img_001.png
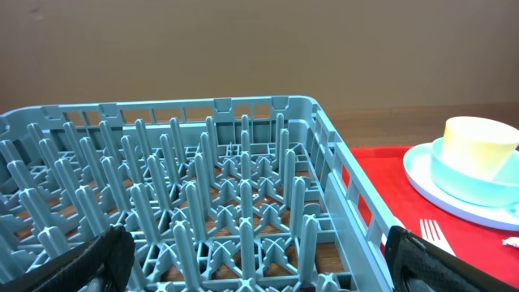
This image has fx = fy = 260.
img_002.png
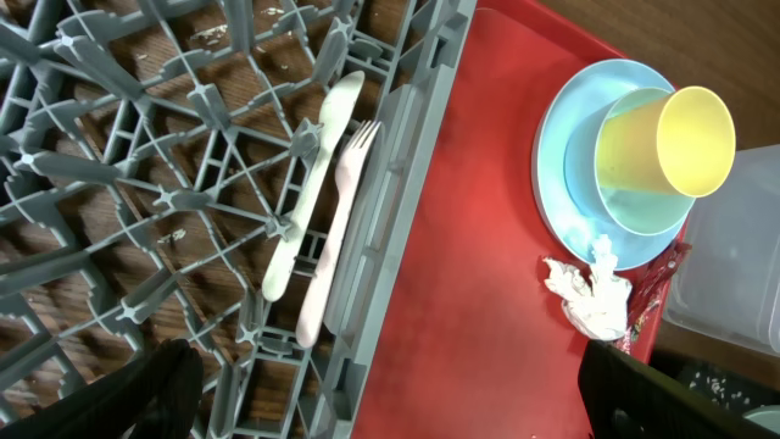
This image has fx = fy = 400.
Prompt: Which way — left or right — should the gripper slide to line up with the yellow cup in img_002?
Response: Right.

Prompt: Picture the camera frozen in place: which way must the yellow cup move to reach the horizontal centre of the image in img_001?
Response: Left.

